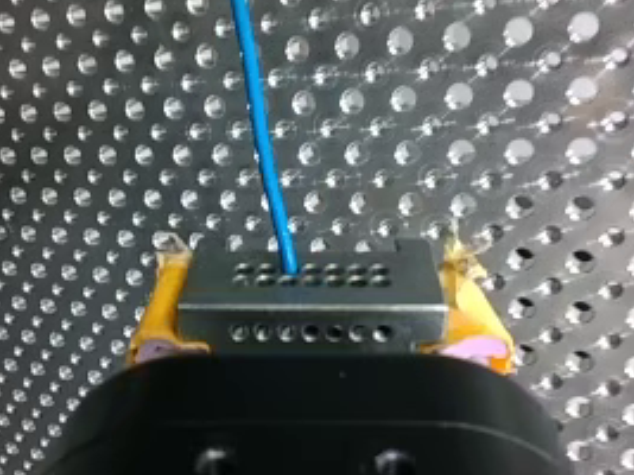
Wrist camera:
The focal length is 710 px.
[INFO] depth to the spot at pixel (32,271) (centimeters): 36.8
[INFO] distance camera to the spot at pixel (604,390) (centimeters): 26.9
[INFO] depth difference (the spot at pixel (136,252) farther than the spot at pixel (411,200)) (centimeters): 6.3
[INFO] the spot at pixel (400,127) z-depth (centimeters): 26.3
[INFO] measured depth of the spot at pixel (328,89) (centimeters): 26.8
[INFO] the spot at pixel (347,419) depth (centimeters): 7.8
[INFO] the spot at pixel (604,390) ↔ the spot at pixel (32,271) distance (centimeters): 27.7
